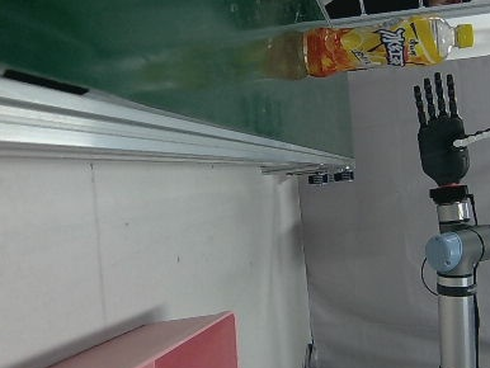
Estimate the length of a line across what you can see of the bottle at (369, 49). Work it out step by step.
Physical size ≈ 5.5 cm
Opposite edges: (366, 25), (371, 66)
Apparent size = sqrt((371 - 366)^2 + (66 - 25)^2) = 41 px
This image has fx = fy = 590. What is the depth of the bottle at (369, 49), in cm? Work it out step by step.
Distance from the camera = focal length * physical size / apparent size = 590 * 5.5 / 41 = 79.1 cm
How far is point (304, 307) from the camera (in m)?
1.677
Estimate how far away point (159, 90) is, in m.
0.278
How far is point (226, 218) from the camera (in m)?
1.027
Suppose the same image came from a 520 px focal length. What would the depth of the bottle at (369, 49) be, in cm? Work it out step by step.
Distance from the camera = focal length * physical size / apparent size = 520 * 5.5 / 41 = 69.8 cm
